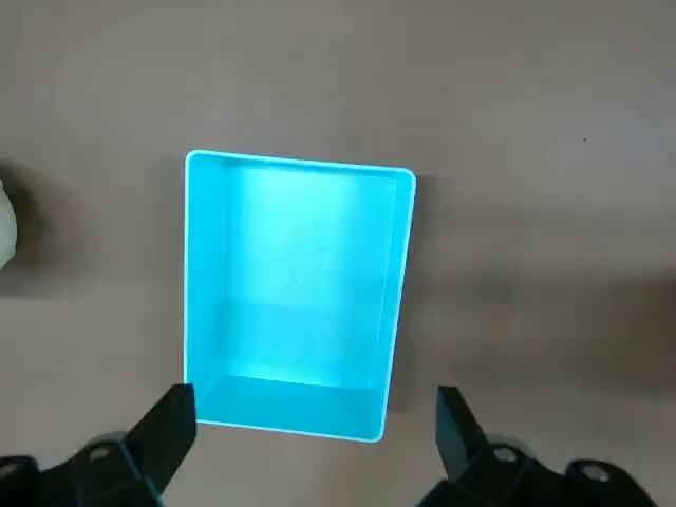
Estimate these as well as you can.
> Tell me the distance between the camera and the surface at (136, 206). In cm, please. Use a full sentence.
From where the picture was taken, the surface at (136, 206) is about 54.0 cm away.
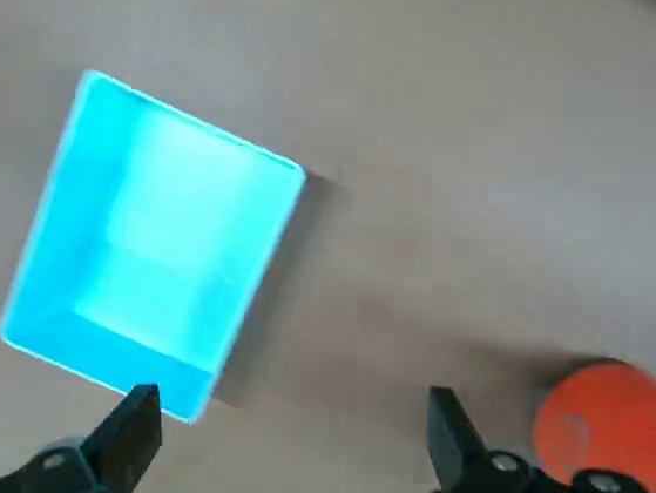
> Tell me the distance between the camera and the surface at (521, 402). In cm, please. Use a full sentence.
From where the picture was taken, the surface at (521, 402) is about 61.1 cm away.
